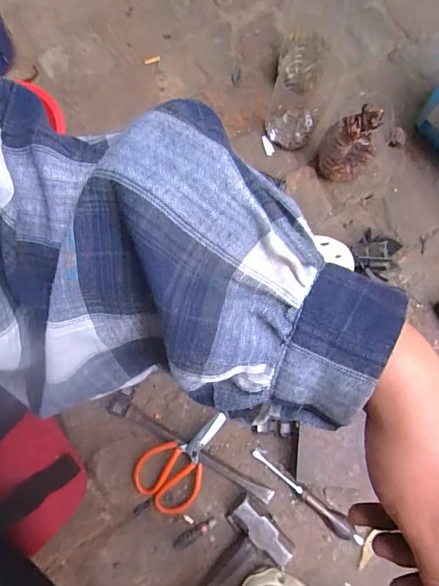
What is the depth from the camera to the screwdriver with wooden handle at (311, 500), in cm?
66.2
